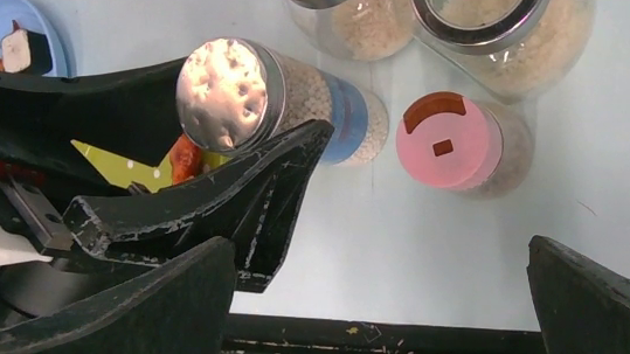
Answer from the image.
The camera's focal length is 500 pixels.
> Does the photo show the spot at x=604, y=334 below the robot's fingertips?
yes
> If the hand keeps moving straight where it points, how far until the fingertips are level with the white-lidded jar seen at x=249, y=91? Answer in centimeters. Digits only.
10.2
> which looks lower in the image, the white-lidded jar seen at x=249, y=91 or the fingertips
the fingertips
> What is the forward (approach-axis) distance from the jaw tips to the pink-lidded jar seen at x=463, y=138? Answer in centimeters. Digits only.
8.8
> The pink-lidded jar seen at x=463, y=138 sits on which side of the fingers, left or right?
right
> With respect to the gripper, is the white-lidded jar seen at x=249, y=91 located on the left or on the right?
left
